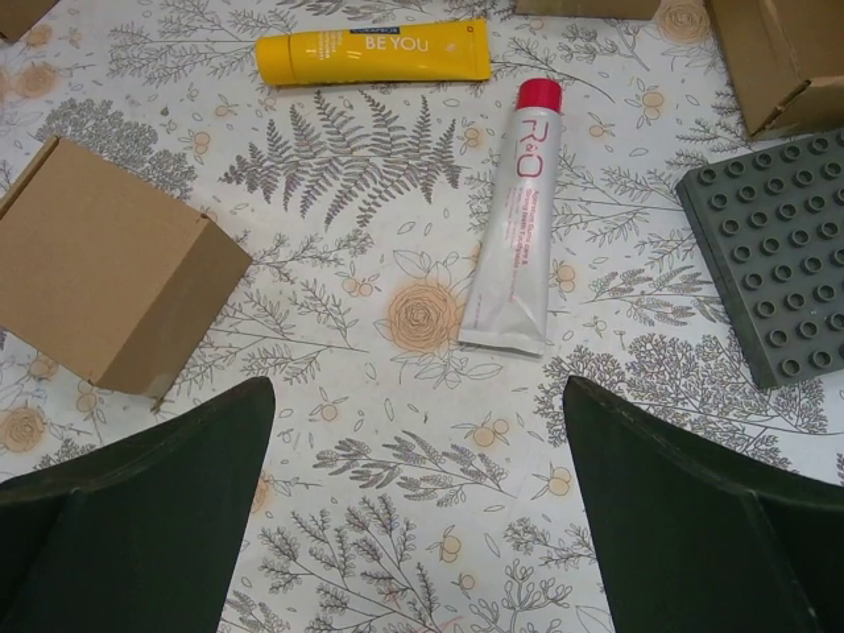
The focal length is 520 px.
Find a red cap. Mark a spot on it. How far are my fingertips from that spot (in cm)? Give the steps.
Where the fingertips would meet: at (417, 389), depth ≈ 14.9 cm
Red cap: at (537, 92), depth ≈ 30.2 cm
Ahead = object depth − fingertip depth = 30.2 − 14.9 = 15.3 cm
Right of the fingertips ≈ 6.9 cm
Down from the fingertips ≈ -15.3 cm
Total distance = √(ahead² + right² + down²) = √(15.3² + 6.9² + (-15.3)²) = 22.7 cm
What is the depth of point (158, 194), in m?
0.272
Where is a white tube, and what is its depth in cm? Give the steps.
Position in the image: (505, 315)
Edges: (501, 347), (545, 79)
Apparent span = √((545 − 501)² + (347 − 79)²) = 272 px
True span ≈ 15.9 cm
Depth = focal length × true span / apparent span = 520 × 15.9 / 272 = 30.4 cm
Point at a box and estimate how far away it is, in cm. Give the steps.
Position in the image: (119, 276)
Edges: (47, 355), (153, 188)
Apparent span = √((153 − 47)² + (355 − 188)²) = 198 px
True span ≈ 10.0 cm
Depth = focal length × true span / apparent span = 520 × 10.0 / 198 = 26.3 cm
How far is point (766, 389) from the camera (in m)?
0.281
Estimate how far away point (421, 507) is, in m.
0.283
